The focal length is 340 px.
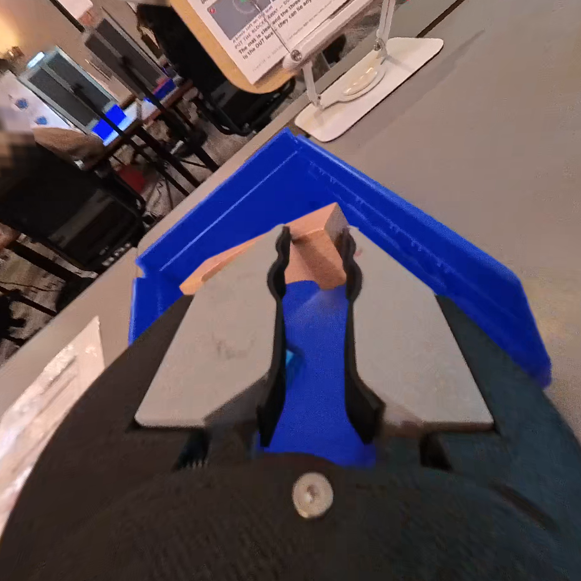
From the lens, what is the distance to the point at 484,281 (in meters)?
0.144

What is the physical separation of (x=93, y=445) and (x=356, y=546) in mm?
47

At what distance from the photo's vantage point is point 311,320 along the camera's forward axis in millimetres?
306

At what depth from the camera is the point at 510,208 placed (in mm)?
246

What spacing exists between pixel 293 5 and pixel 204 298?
1.377 ft

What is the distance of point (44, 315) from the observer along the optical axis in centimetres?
326.6

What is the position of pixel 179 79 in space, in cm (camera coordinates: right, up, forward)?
(-63.6, 123.6, 189.9)

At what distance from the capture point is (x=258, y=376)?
0.074 meters

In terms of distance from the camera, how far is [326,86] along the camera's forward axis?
0.582 m

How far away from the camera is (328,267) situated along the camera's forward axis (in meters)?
0.154

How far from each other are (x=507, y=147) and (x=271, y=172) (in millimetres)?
226

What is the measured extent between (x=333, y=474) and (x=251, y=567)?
0.015 meters

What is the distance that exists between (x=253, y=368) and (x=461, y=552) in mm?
46

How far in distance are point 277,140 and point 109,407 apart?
1.021ft

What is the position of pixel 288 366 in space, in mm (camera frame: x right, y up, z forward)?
(0, -59, 280)

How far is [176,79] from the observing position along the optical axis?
1942 millimetres

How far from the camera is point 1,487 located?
48.3cm

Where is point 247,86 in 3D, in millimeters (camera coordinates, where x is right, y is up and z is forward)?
(-50, 249, 388)
